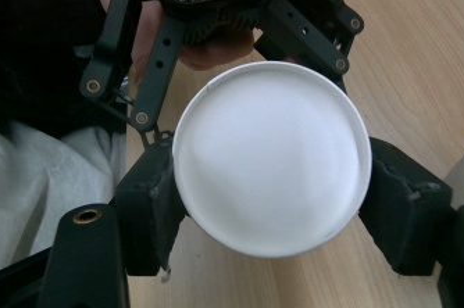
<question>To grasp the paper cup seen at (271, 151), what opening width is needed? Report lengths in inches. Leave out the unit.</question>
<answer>2.1</answer>
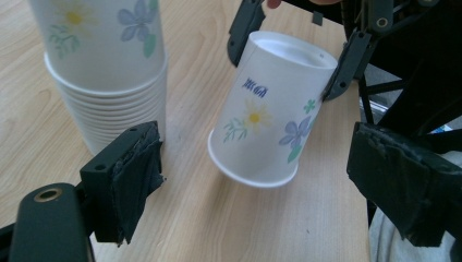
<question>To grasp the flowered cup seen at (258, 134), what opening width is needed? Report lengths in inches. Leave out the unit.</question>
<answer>2.1</answer>
